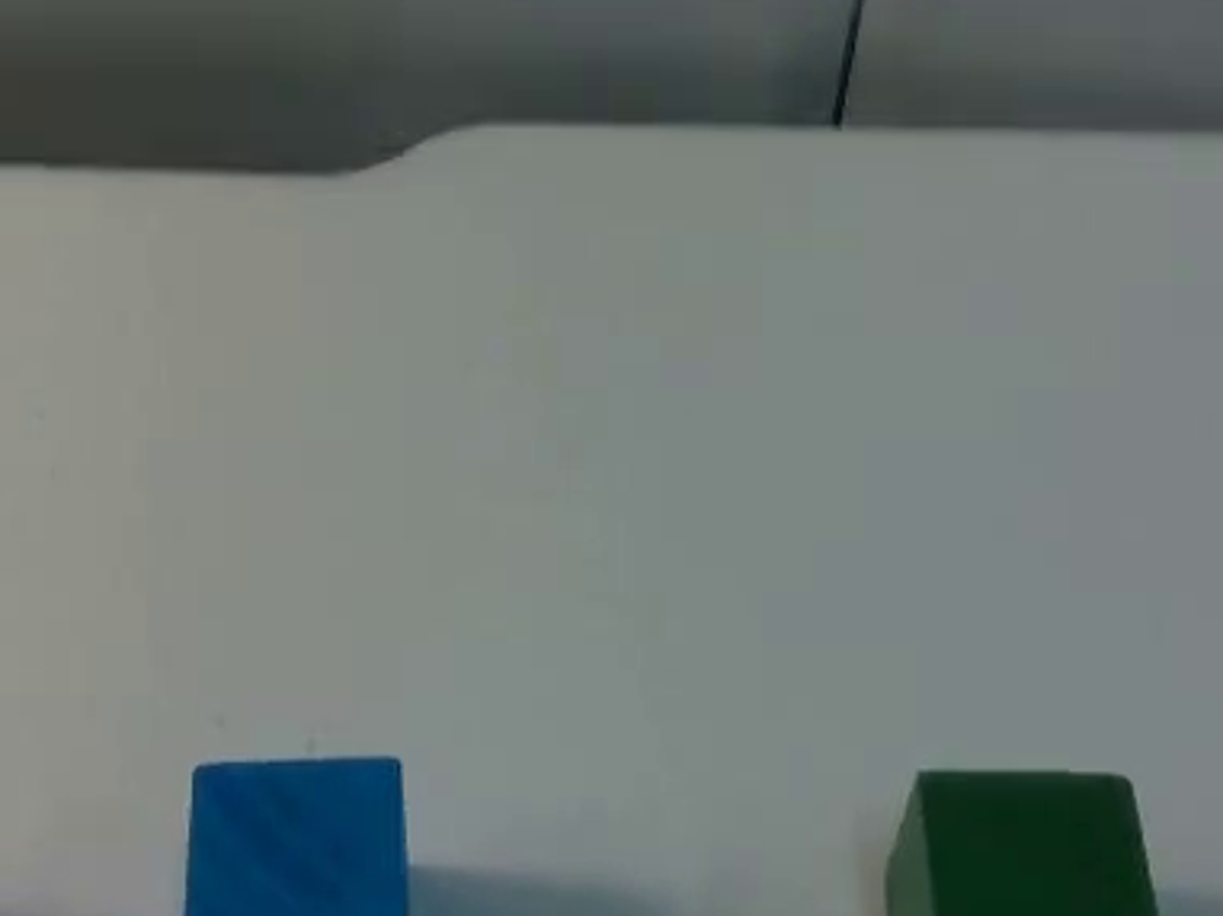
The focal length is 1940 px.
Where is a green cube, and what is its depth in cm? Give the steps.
Position in the image: (1022, 911)
Edges: (884, 908), (1156, 914)
Span in pixels = √((1156 - 884)² + (914 - 908)²) = 272 px
Physical span ≈ 6.6 cm
Depth = focal length × physical span / span in pixels = 1940 × 6.6 / 272 = 47.1 cm
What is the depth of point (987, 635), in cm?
54.6
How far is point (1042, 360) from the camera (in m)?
0.61
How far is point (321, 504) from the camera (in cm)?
58.0
